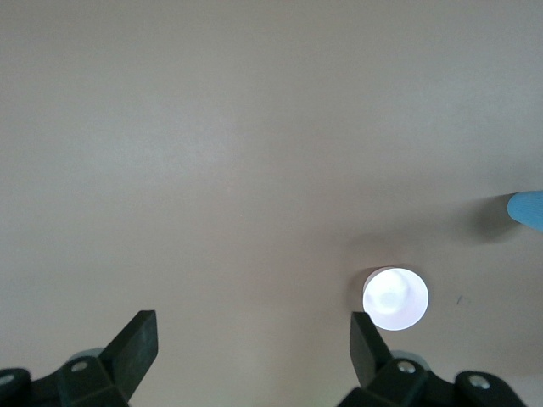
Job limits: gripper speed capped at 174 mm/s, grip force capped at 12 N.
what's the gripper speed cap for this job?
The gripper speed is capped at 174 mm/s.

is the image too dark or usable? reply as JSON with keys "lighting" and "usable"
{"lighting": "dim to moderate, soft shadows", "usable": true}

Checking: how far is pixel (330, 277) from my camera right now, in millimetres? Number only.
638

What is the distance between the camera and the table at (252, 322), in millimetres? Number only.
654

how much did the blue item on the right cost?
Can't tell from a photo.

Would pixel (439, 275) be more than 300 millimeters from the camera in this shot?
Yes

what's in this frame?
A plain pale grey-beige surface seen between two black gripper fingers, with a round white cup-like object near the right finger and part of a blue object at the right edge.

